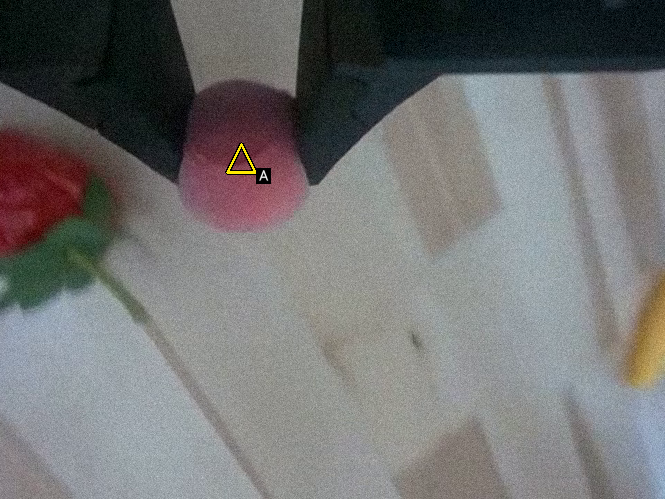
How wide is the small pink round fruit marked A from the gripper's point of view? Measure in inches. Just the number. 0.9
